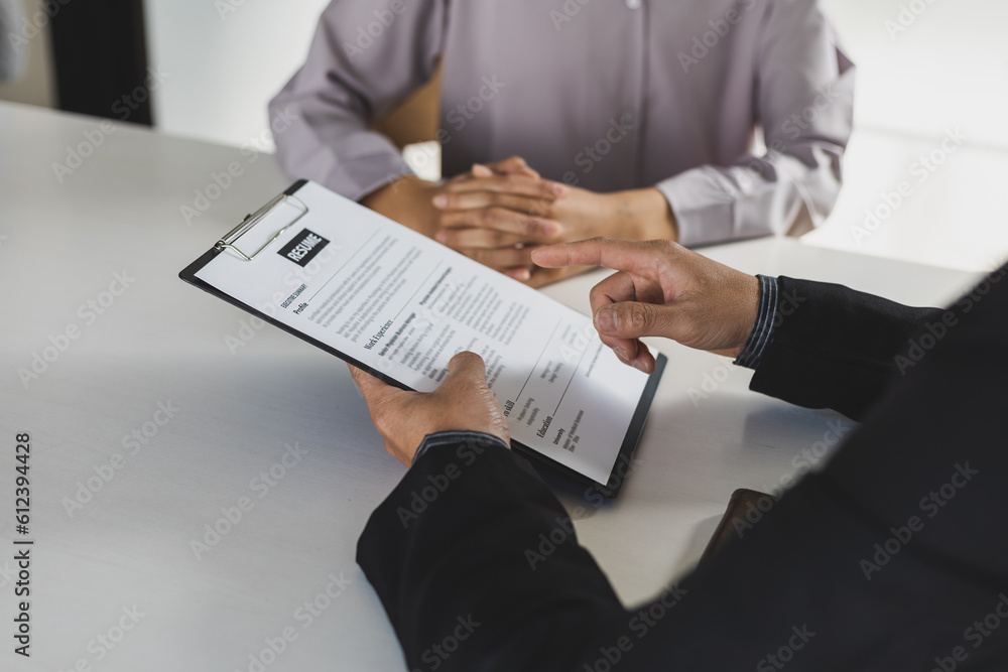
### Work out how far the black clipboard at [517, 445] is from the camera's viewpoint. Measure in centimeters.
61.3

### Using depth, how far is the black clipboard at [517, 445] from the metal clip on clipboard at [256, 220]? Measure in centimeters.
21.4

